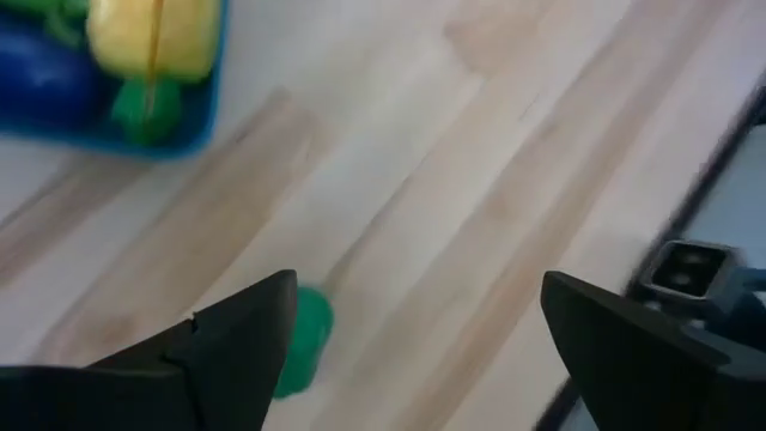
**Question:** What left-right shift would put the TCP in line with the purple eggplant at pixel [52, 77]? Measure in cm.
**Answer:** The sideways correction needed to align the end effector with the purple eggplant at pixel [52, 77] is 16.1 cm to the left.

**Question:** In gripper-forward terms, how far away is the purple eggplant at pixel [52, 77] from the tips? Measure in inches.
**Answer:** The approach depth from the fingertips to the purple eggplant at pixel [52, 77] is about 3.4 in.

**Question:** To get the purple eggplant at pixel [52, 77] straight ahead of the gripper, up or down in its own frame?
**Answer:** In the gripper's own frame, the vertical direction toward the purple eggplant at pixel [52, 77] is up.

